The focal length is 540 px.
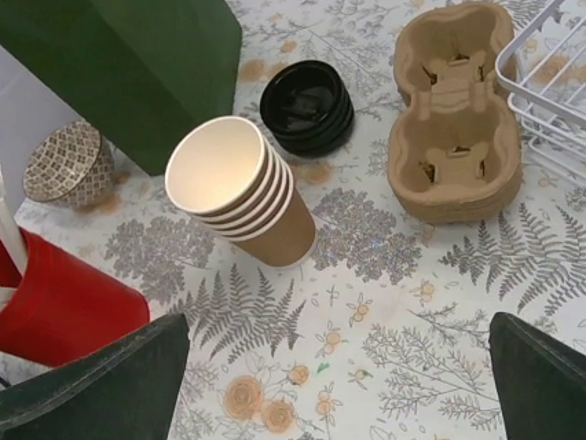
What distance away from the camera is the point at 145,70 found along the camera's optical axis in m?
0.526

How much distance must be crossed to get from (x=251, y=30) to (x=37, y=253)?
0.424 meters

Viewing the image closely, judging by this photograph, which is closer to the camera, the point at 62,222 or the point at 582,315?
the point at 582,315

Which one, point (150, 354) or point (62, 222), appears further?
point (62, 222)

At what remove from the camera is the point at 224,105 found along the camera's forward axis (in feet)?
2.168

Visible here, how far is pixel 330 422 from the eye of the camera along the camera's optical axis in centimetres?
43.9

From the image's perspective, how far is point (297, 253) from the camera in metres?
0.509

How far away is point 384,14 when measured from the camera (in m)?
0.652

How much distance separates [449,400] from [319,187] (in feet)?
0.832

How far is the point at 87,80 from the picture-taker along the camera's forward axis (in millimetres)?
538

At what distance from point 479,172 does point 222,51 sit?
1.203 feet

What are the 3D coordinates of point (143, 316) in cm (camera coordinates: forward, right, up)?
(57.1, -15.4, -10.2)

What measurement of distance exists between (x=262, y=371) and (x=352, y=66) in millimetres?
359

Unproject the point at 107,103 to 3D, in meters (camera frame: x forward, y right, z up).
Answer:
(0.566, -0.183, 0.115)

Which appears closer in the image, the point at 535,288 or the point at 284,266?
the point at 535,288

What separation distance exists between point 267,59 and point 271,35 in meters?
0.044

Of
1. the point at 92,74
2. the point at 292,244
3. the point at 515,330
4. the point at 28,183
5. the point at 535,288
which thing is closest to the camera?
the point at 515,330

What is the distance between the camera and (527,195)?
0.461 metres

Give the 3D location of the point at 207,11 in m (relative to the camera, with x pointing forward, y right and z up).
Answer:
(0.653, -0.098, 0.240)

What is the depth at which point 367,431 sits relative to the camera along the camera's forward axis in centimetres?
42.2

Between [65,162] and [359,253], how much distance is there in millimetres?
388

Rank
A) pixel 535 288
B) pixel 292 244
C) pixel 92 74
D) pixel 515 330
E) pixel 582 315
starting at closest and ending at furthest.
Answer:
1. pixel 515 330
2. pixel 582 315
3. pixel 535 288
4. pixel 292 244
5. pixel 92 74

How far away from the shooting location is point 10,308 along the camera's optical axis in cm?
44.3
